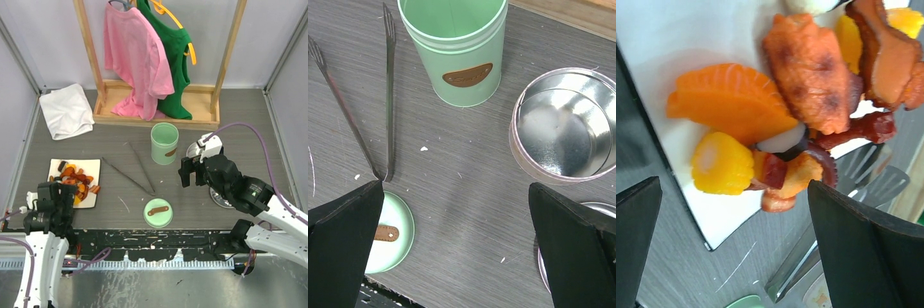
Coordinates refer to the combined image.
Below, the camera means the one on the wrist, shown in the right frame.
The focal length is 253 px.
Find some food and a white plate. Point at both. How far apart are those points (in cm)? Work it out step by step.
Food: pixel (789, 96), depth: about 14.5 cm
White plate: pixel (654, 38), depth: about 11.2 cm
Offset across the image: about 7.0 cm
Depth offset = 14.5 - 11.2 = 3.3 cm
Straight-line distance = sqrt(offset across the image^2 + depth offset^2) = sqrt(7.0^2 + 3.3^2) = 7.7 cm
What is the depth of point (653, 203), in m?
0.135
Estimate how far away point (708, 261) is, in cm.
25.3
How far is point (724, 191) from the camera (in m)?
0.144
